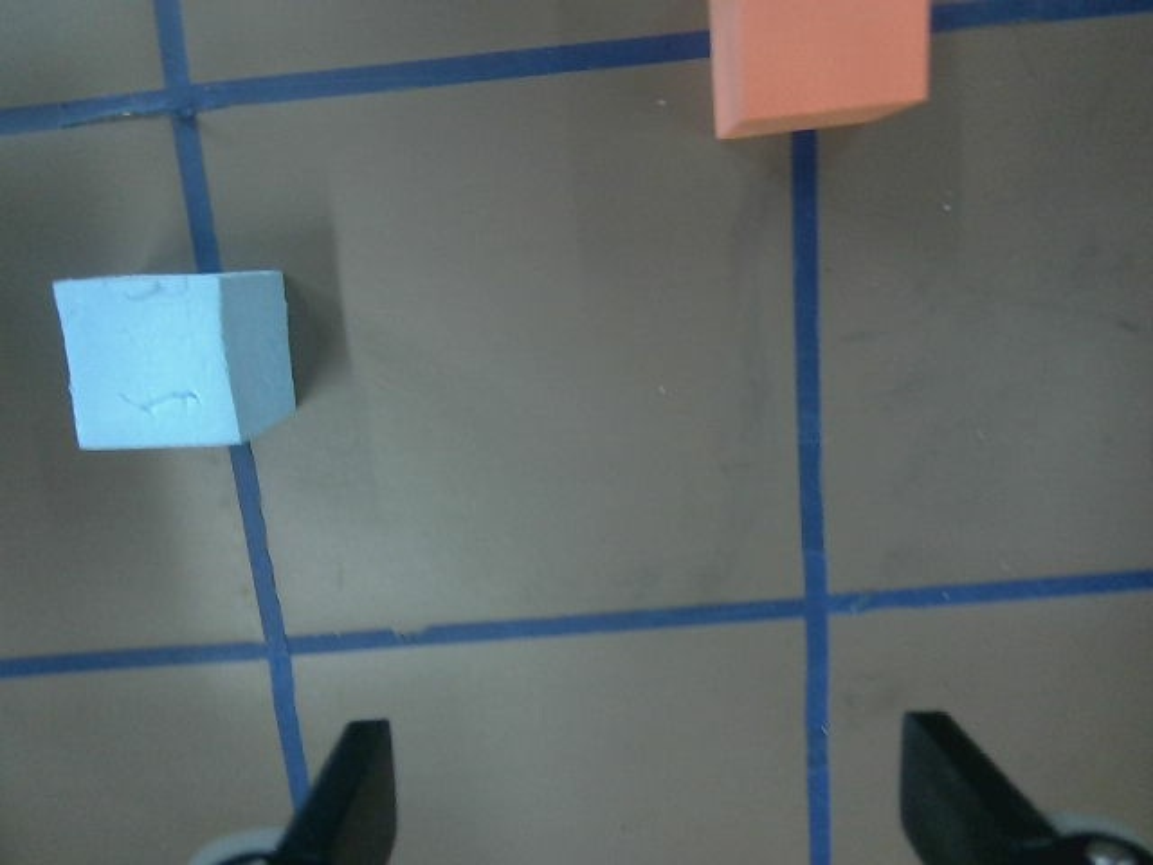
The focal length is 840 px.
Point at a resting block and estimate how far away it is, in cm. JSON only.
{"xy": [177, 359], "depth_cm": 29.2}
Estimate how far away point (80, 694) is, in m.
0.391
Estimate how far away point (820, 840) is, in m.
0.399
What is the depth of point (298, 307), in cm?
34.7
